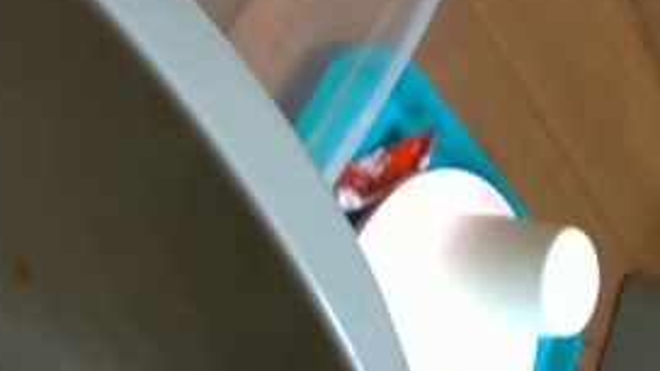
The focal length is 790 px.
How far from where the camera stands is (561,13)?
1.816ft

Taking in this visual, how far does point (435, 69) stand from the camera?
0.46m

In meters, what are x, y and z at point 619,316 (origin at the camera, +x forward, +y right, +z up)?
(0.616, 0.237, -0.107)

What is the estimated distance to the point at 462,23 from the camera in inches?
18.70

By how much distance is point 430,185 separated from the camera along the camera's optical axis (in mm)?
425

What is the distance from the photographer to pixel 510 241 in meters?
0.40

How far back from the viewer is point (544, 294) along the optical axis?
37.9 cm

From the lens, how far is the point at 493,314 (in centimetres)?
40.4

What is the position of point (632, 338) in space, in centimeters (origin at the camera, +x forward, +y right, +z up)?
(59.9, 24.2, -12.2)

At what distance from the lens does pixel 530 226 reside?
1.326ft

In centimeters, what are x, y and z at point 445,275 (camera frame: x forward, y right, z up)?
(41.9, 6.2, -4.9)

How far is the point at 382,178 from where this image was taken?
0.41 metres
